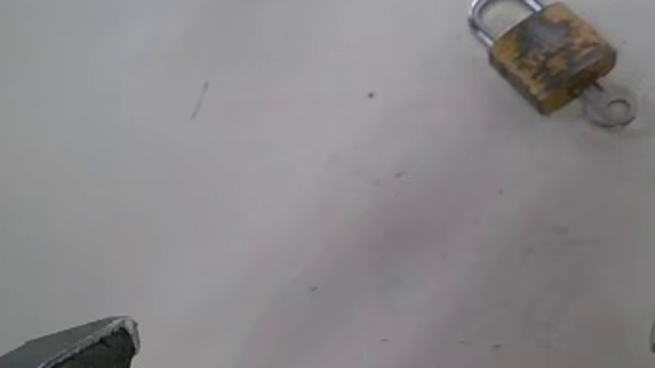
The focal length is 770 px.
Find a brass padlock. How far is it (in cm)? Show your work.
Position in the image: (551, 56)
Edge pixels: (520, 94), (588, 26)
Span in the image = sqrt((588 - 520)^2 + (94 - 26)^2) = 96 px
Real span: about 2.2 cm
Distance = focal length * real span / span in the image = 770 * 2.2 / 96 = 17.6 cm
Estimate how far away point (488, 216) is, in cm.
17.0
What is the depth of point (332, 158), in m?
0.19
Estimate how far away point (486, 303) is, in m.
0.16
